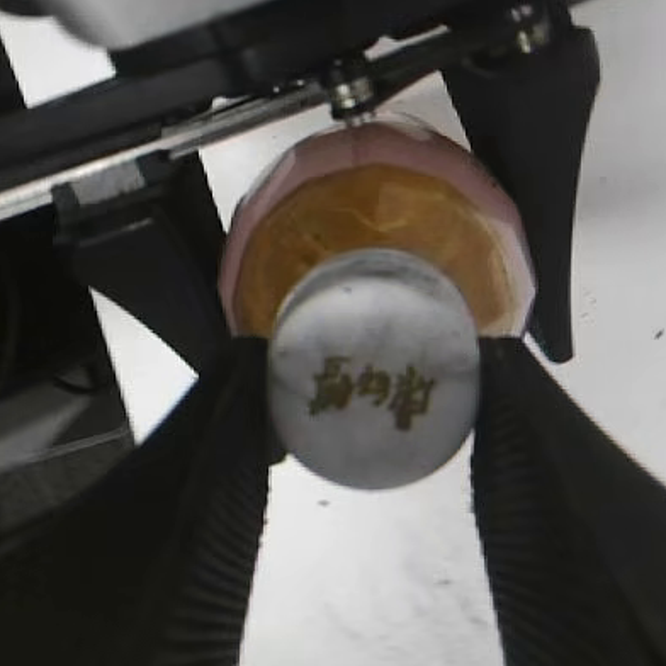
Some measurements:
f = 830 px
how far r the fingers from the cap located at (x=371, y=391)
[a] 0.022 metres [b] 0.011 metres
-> [b] 0.011 metres
